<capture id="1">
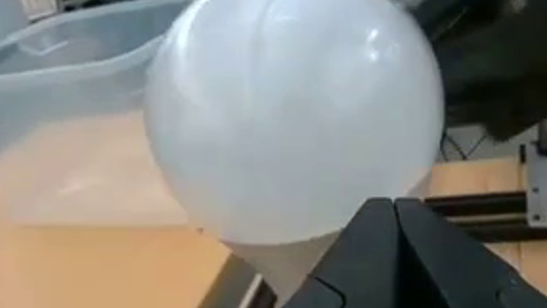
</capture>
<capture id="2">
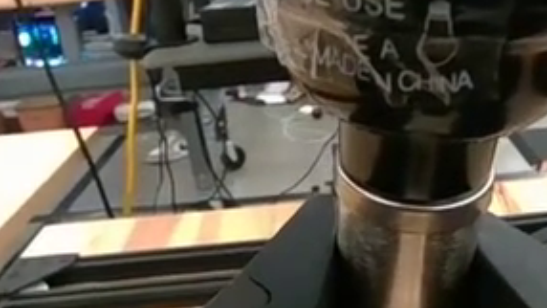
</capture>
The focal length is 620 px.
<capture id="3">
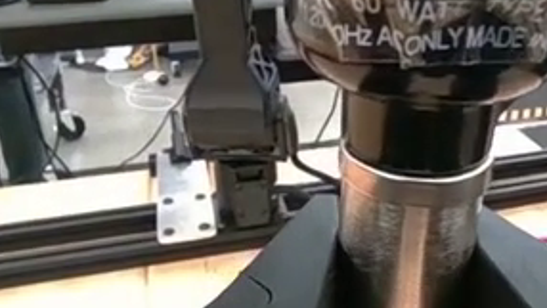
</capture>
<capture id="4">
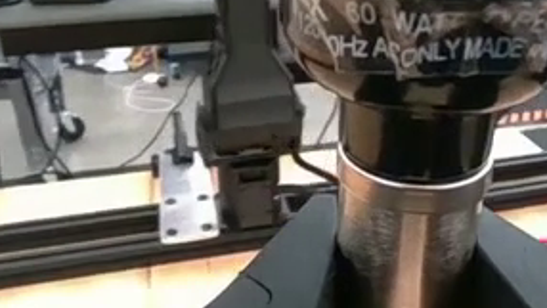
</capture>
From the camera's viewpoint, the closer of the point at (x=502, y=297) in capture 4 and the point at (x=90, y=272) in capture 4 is the point at (x=502, y=297) in capture 4.
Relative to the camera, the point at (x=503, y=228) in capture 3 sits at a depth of 0.09 m.
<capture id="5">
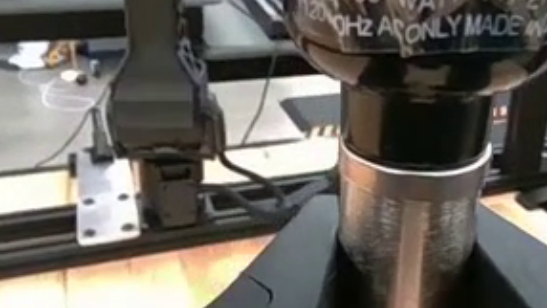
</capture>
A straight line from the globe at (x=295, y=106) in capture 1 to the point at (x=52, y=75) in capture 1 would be 0.77 m long.
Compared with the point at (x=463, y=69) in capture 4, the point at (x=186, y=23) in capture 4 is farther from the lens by 0.48 m.
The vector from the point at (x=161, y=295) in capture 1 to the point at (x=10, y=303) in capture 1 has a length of 0.23 m.
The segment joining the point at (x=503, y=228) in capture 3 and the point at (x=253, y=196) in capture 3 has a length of 0.37 m.
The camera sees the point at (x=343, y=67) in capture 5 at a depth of 0.07 m.
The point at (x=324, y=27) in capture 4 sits 0.07 m from the camera.
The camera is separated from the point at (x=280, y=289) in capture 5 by 0.07 m.
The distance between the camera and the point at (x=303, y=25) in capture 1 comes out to 0.12 m.
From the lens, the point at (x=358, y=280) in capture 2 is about 0.08 m away.
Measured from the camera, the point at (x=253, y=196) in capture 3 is 0.45 m away.
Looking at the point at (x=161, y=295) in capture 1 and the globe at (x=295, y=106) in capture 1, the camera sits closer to the globe at (x=295, y=106) in capture 1.
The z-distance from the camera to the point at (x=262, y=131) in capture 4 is 0.44 m.
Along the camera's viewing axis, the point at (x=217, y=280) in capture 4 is 0.44 m out.
